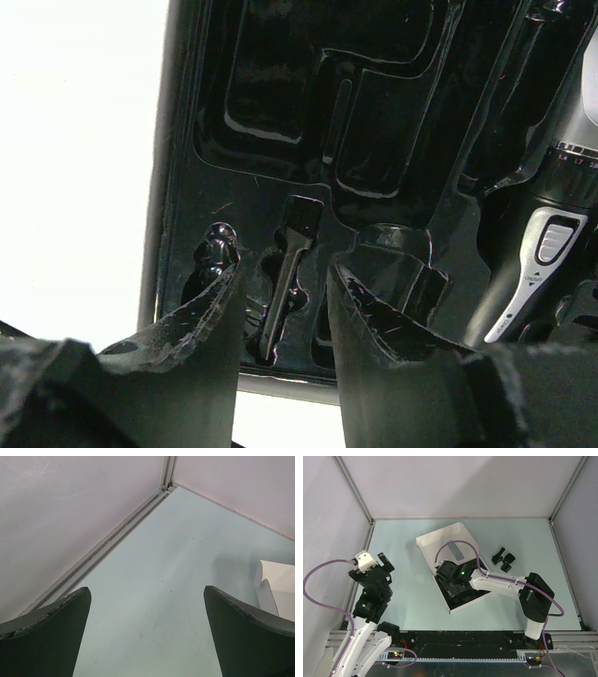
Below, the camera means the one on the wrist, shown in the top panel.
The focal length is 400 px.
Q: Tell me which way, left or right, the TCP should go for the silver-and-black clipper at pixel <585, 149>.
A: I'd say right.
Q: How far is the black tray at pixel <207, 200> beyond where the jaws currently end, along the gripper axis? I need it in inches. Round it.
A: Something like 1 inch.
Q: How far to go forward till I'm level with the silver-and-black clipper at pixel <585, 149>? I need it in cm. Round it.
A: That'd be 4 centimetres.
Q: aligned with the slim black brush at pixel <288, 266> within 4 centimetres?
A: yes
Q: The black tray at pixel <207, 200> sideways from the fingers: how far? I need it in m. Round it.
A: That's 0.03 metres to the left.
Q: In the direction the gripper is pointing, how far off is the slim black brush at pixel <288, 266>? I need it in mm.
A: 13 millimetres.
